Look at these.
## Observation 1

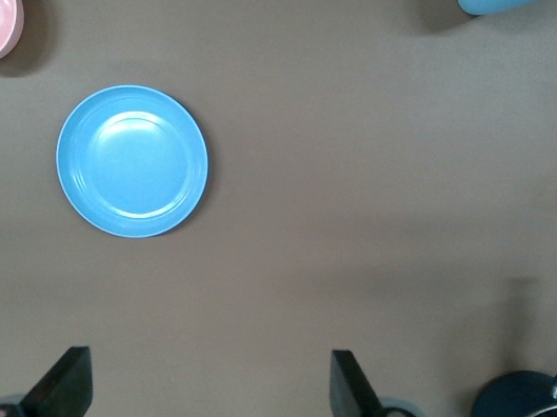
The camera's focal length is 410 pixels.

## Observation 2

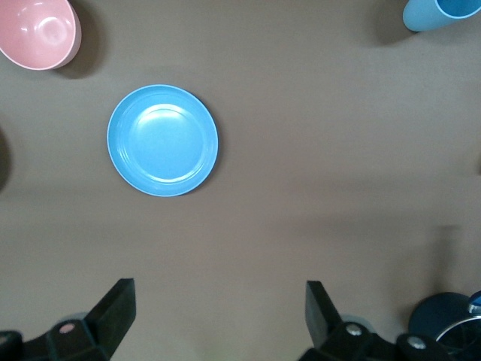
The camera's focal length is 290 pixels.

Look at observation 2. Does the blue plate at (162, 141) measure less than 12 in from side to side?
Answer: Yes.
